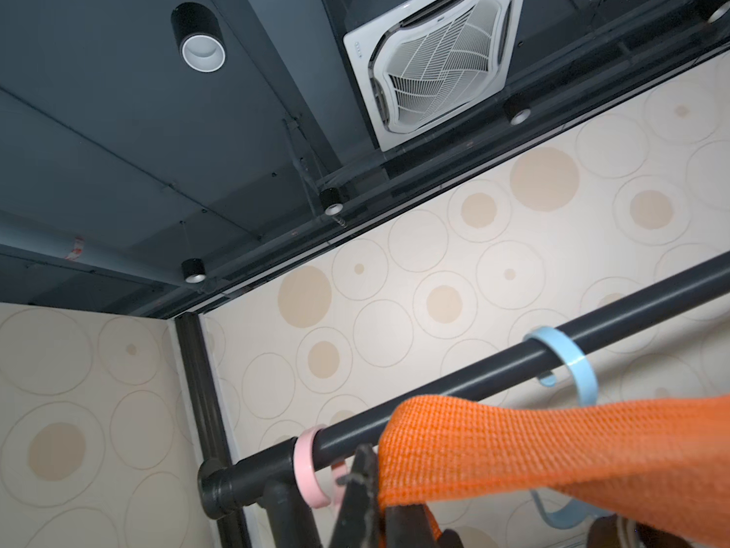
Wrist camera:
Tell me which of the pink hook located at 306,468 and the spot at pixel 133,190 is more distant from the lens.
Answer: spot at pixel 133,190
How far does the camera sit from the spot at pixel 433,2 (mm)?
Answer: 1559
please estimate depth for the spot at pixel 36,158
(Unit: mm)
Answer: 2284
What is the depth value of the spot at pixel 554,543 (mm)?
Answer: 439
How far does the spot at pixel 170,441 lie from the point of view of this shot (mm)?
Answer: 521
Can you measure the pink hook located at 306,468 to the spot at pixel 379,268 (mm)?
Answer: 410
